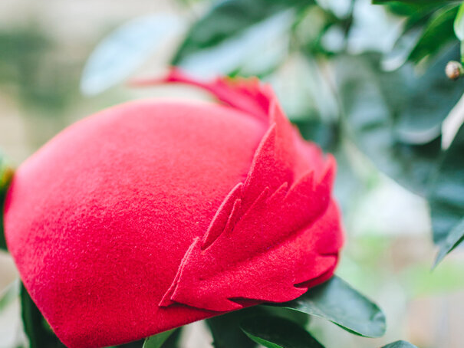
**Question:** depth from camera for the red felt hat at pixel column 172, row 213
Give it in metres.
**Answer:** 0.351 metres

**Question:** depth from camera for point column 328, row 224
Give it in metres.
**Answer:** 0.386 metres

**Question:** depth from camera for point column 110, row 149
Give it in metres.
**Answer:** 0.375 metres

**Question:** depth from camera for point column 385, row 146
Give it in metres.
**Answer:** 0.487 metres

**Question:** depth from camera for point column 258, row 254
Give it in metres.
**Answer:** 0.356 metres

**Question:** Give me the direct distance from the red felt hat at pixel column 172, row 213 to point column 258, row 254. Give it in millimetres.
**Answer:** 49 millimetres

